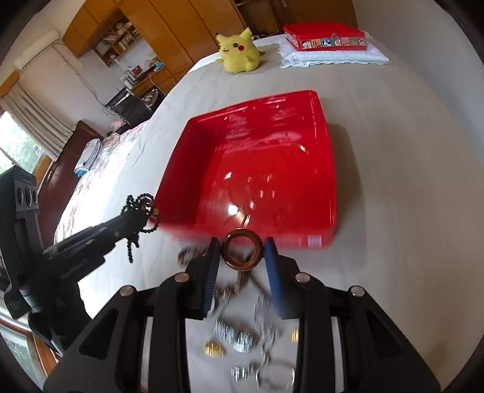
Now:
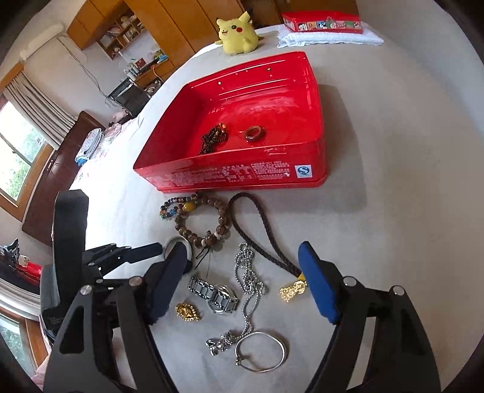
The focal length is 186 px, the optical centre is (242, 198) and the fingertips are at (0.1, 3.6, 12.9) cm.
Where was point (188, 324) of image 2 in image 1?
[215, 358]
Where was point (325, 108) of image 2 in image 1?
[335, 156]
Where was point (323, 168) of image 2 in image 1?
[331, 230]
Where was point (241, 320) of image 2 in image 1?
[260, 354]
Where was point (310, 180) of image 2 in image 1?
[319, 245]
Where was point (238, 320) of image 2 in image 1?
[258, 355]
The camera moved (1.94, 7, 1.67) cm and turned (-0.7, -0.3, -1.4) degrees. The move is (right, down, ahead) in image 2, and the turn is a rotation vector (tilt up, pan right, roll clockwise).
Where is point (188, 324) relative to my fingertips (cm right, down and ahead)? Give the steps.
Match in image 1: (215, 358)
Lens distortion: too large to triangulate
Depth by eye ≈ 16.6 cm
Right of the camera ≈ -6.0 cm
Down from the camera ≈ 14.0 cm
Offset = (right, down, depth) - fingertips = (-6.0, 14.0, 16.6) - (0.1, 3.6, 12.9) = (-6.1, 10.4, 3.7) cm
Is that point where the fingertips would close? no
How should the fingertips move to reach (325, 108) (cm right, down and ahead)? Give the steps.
Match in image 1: (335, 156)
Lens distortion: too large to triangulate
Depth by eye ≈ 23.4 cm
Right of the camera ≈ 12.3 cm
Down from the camera ≈ -13.4 cm
Offset = (right, down, depth) - fingertips = (12.3, -13.4, 23.4) - (0.1, 3.6, 12.9) = (12.2, -17.0, 10.5) cm
Is that point where the fingertips would close? no
